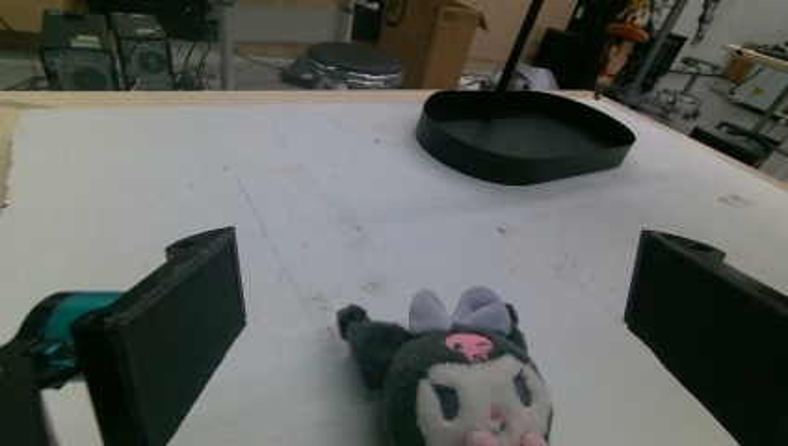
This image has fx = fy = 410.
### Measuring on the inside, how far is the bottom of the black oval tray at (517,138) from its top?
around 28 mm

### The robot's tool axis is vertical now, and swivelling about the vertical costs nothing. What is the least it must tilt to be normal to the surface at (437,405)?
around 28 degrees

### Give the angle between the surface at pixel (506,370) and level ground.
around 3 degrees

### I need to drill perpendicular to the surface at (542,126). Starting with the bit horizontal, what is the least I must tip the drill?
around 89 degrees

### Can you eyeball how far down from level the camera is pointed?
around 36 degrees

